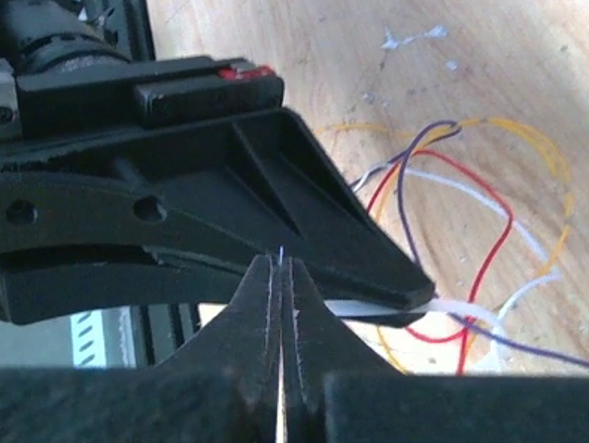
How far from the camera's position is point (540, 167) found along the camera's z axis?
0.263 m

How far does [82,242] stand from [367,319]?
3.27 inches

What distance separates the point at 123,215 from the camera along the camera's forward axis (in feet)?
0.519

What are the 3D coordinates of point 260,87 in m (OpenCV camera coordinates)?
(-0.011, -0.044, 0.192)

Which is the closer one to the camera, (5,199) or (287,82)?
(5,199)

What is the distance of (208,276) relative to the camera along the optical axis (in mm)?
171

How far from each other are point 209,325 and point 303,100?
0.286 metres

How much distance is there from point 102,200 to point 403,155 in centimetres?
19.1

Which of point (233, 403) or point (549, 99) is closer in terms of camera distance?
point (233, 403)

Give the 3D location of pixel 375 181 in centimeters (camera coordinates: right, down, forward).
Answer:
(4.4, -2.2, 31.9)

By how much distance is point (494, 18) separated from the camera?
29.4 cm

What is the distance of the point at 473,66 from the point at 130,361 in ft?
0.954

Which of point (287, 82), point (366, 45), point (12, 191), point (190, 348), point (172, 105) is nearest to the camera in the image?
point (190, 348)

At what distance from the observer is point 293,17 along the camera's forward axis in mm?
391

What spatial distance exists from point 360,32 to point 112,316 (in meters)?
0.265

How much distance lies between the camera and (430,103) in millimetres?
307

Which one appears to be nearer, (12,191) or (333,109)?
(12,191)

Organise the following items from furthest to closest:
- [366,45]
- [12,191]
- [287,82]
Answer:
[287,82]
[366,45]
[12,191]

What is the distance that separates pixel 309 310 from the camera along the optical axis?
10.5cm

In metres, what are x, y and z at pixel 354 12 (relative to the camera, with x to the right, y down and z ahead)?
(0.037, -0.129, 0.357)

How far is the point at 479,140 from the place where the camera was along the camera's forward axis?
284 millimetres

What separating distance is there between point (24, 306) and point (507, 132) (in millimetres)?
219

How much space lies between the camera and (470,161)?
285mm
